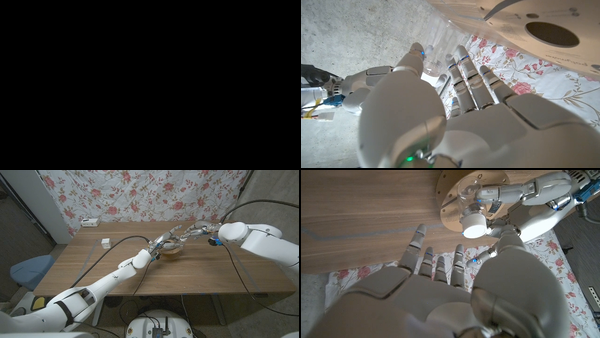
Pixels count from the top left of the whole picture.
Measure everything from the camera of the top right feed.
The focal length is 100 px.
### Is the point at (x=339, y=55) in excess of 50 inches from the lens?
No.

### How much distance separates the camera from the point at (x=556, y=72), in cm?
40.3 centimeters.

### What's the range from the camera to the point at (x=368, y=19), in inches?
21.8 inches.

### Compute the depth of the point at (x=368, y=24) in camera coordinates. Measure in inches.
22.2 inches.

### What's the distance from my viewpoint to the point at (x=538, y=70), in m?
0.447 meters.

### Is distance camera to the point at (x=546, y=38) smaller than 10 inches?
Yes.

